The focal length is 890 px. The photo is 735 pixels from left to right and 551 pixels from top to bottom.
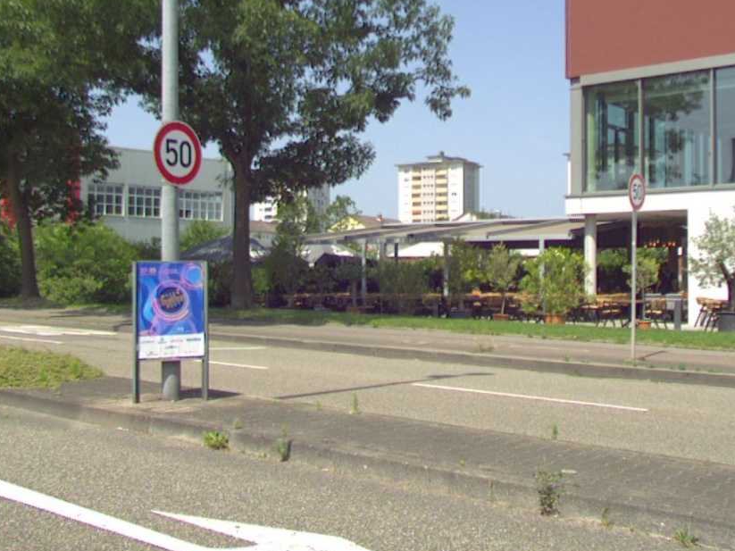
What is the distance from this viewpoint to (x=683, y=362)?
14.5 meters

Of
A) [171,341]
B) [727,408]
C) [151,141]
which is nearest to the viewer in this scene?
[151,141]

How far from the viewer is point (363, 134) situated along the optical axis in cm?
2397

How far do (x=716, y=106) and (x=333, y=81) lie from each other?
10938 mm

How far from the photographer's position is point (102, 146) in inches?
1384

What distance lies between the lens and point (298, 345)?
1840 centimetres

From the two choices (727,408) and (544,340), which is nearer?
(727,408)

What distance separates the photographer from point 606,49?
1032 inches

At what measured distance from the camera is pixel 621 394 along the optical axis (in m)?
11.6

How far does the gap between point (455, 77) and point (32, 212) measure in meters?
18.9

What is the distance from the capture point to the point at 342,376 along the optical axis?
13.0m

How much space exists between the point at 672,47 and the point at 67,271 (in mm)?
35092

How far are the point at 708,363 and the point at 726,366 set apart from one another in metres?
0.53

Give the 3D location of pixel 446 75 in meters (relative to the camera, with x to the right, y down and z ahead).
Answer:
(2.10, -5.20, 23.66)

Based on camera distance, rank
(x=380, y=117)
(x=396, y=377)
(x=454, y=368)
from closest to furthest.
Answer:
(x=396, y=377), (x=454, y=368), (x=380, y=117)

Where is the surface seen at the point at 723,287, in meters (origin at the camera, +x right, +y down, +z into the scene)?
(9.56, 0.30, 24.11)

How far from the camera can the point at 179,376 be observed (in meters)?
12.1

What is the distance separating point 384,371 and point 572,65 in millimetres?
15934

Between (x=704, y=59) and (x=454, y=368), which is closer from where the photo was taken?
(x=454, y=368)

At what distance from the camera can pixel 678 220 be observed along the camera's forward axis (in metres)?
29.2

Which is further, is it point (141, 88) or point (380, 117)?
point (141, 88)

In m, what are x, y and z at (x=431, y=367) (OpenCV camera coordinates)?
(1.09, 1.52, 15.23)

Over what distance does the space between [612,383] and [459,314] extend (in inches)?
475
